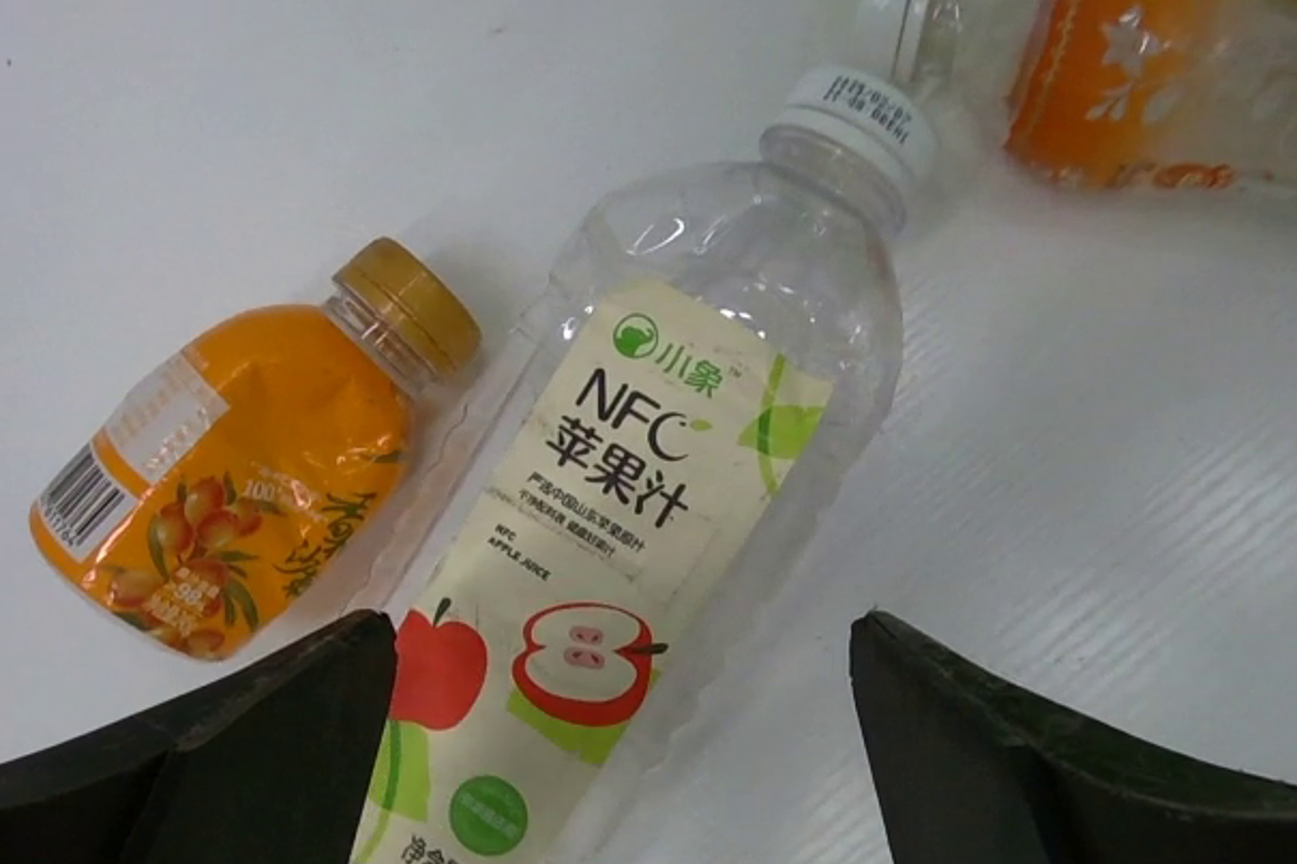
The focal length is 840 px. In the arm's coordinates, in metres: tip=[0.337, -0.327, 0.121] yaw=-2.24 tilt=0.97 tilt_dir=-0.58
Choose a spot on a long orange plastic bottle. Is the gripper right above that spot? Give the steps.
Long orange plastic bottle: at (1163, 97)
Going straight down, the gripper lands at: (635, 615)
Error right in the picture ≈ 0.113 m
Error up in the picture ≈ 0.111 m
Picture right, in the arm's axes = (cos(yaw), sin(yaw)) = (cos(-2.24), sin(-2.24)) = (-0.620, -0.784)
Picture up, in the arm's axes = (-sin(yaw), cos(yaw)) = (0.784, -0.620)
Move = error right · picture right + error up · picture up = 0.113 · (-0.620, -0.784) + 0.111 · (0.784, -0.620) = (0.017, -0.157) m
Target = tip + move = (0.337, -0.327) + (0.017, -0.157) = (0.354, -0.484) m
Distance to move = √(0.017² + (-0.157)²) = 0.158 m
Lined up (within 0.02 m)? 0.158 ≥ 0.02, so no
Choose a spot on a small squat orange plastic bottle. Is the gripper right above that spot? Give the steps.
Small squat orange plastic bottle: at (243, 483)
Going straight down, the gripper lands at: (635, 615)
Error right in the picture ≈ -0.102 m
Error up in the picture ≈ 0.032 m
Picture right, in the arm's axes = (cos(yaw), sin(yaw)) = (cos(-2.24), sin(-2.24)) = (-0.620, -0.784)
Picture up, in the arm's axes = (-sin(yaw), cos(yaw)) = (0.784, -0.620)
Move = error right · picture right + error up · picture up = -0.102 · (-0.620, -0.784) + 0.032 · (0.784, -0.620) = (0.088, 0.060) m
Target = tip + move = (0.337, -0.327) + (0.088, 0.060) = (0.425, -0.267) m
Distance to move = √(0.088² + 0.060²) = 0.107 m
Lined up (within 0.02 m)? 0.107 ≥ 0.02, so no
